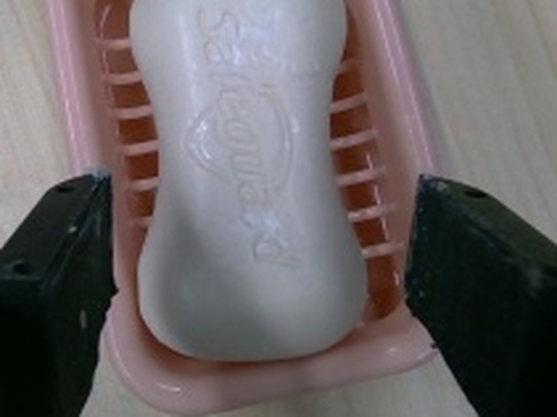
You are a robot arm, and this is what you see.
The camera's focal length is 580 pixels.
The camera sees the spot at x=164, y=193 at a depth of 12 cm.
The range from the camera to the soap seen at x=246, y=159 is 12 cm.
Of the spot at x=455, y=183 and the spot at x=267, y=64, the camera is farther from the spot at x=267, y=64.
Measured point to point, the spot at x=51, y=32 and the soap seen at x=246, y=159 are 6 cm apart.
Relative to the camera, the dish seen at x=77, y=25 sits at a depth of 13 cm.
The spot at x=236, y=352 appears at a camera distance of 13 cm.
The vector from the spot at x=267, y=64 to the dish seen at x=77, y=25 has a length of 5 cm.
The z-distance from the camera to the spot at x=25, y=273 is 7 cm.
